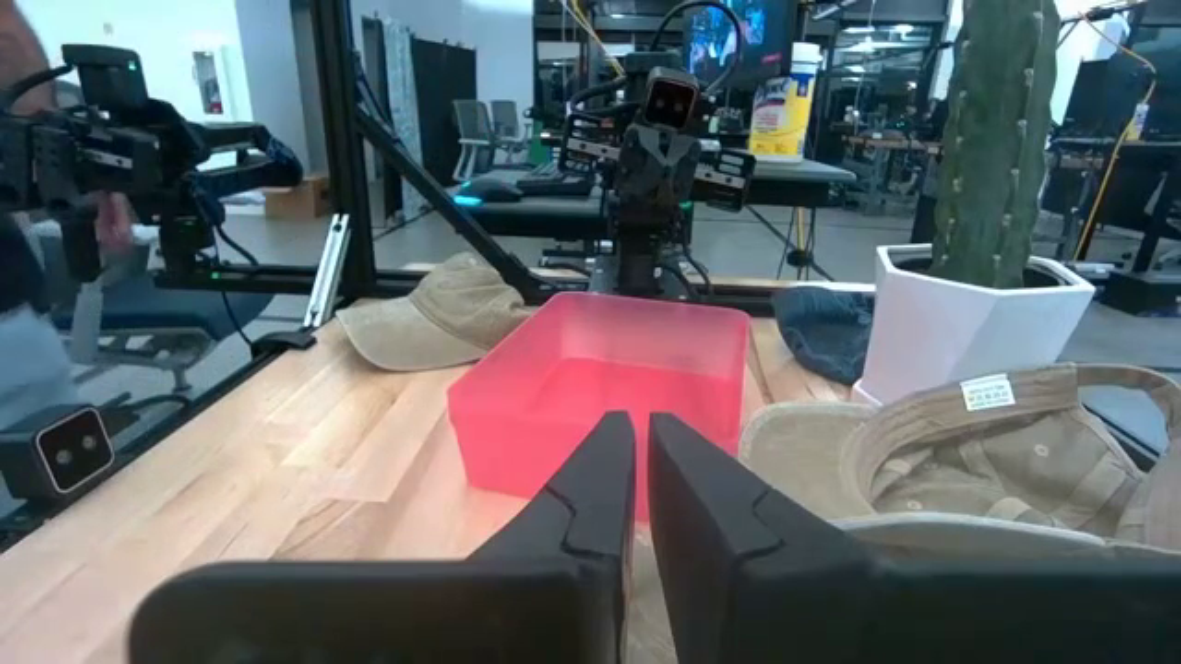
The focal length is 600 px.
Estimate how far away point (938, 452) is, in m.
0.435
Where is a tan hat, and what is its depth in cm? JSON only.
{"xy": [436, 329], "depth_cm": 59.9}
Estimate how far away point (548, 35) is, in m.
4.995
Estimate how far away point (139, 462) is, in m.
0.421
